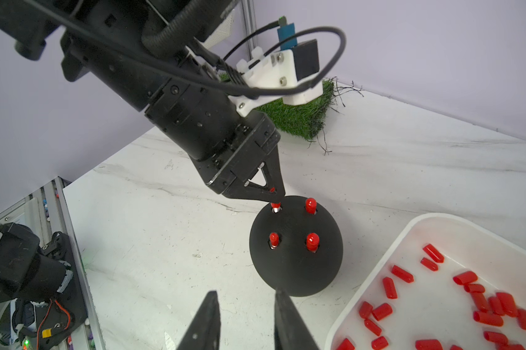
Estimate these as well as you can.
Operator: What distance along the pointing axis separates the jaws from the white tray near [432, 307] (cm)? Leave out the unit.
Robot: 10.5
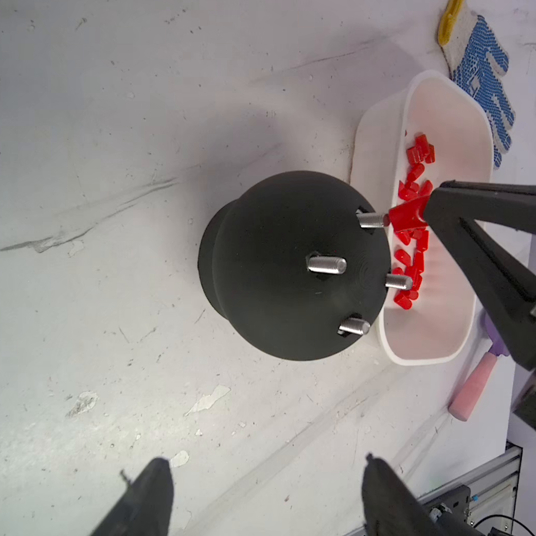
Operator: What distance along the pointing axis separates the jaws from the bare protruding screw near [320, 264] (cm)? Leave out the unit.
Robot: 9.9
